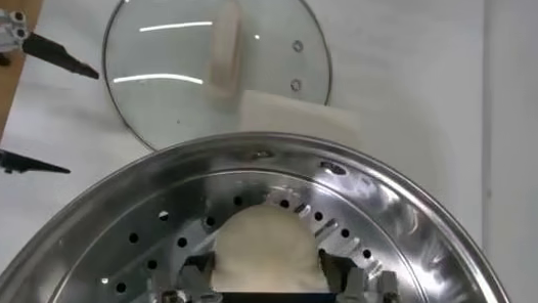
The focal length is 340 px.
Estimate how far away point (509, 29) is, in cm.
48.5
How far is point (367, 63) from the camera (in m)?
0.453
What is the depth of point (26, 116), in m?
0.378
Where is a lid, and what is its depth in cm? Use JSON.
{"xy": [158, 42], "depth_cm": 41.1}
